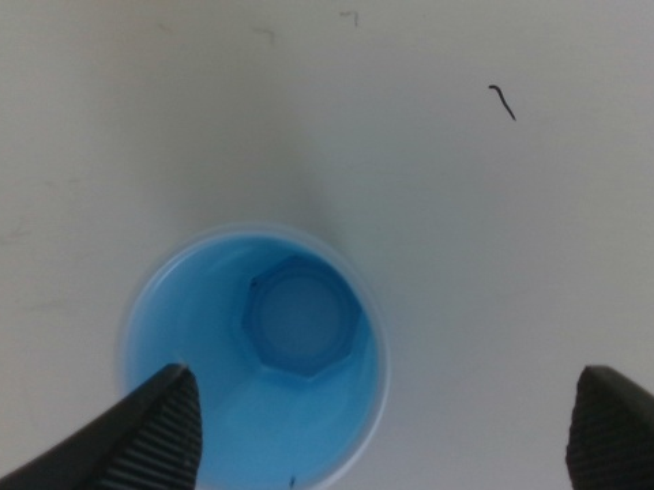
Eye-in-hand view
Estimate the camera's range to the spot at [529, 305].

9.2 in

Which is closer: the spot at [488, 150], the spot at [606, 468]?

The spot at [606, 468]

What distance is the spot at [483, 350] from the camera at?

9.3 in

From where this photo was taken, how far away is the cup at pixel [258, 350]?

9.7 in

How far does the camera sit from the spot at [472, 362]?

9.3 in

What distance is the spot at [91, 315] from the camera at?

10.0 in

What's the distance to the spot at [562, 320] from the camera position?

9.1 in

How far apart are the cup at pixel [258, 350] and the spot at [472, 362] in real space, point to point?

3.3 in

